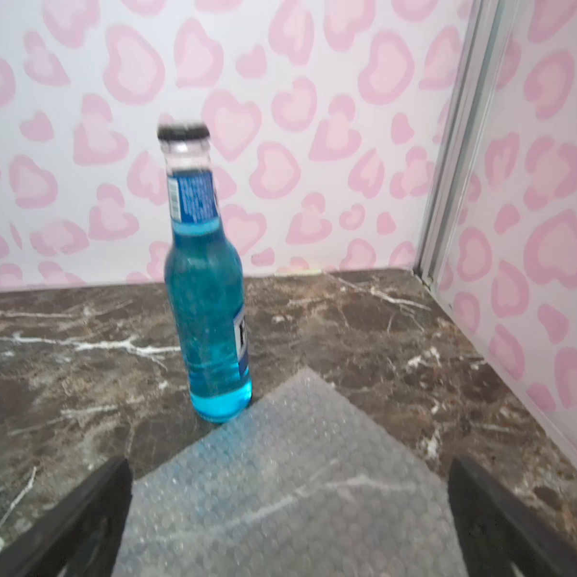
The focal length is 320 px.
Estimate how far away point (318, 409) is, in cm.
28.1
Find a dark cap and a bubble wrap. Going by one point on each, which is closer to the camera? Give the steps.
Dark cap: at (183, 131), depth ≈ 17.3 cm
Bubble wrap: at (298, 494), depth ≈ 23.3 cm
Compare the depths: 17.3 < 23.3
Answer: dark cap
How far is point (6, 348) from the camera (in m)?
0.346
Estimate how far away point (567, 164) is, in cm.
31.6
